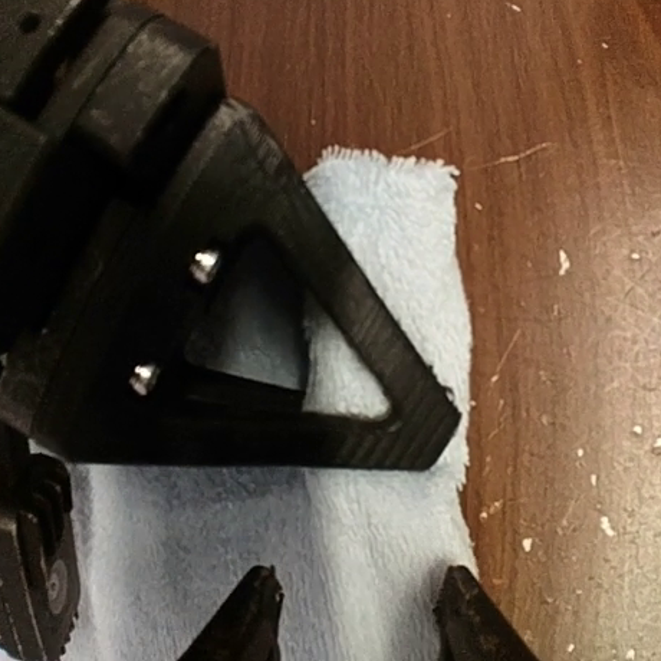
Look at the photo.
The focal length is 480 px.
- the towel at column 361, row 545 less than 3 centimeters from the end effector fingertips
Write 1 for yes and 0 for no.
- 1
